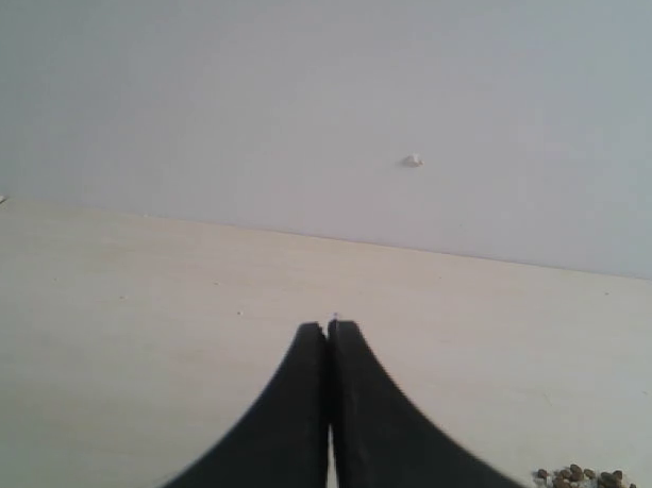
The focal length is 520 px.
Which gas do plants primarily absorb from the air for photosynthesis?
Carbon dioxide
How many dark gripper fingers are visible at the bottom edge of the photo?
There are two dark gripper fingers visible.
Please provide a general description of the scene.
The photo shows a pale, mostly bare surface meeting a plain grey vertical background. Two dark, tapering fingers extend upward from the bottom edge and come together near the middle. A few tiny specks are scattered about, and a cluster of small brown pieces lies in the lower right corner.
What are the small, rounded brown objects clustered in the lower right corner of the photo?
A pile of small pebble-like pieces
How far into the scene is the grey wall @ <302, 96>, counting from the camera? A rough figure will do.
Somewhere near 59 cm.
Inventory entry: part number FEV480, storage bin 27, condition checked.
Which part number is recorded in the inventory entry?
FEV480
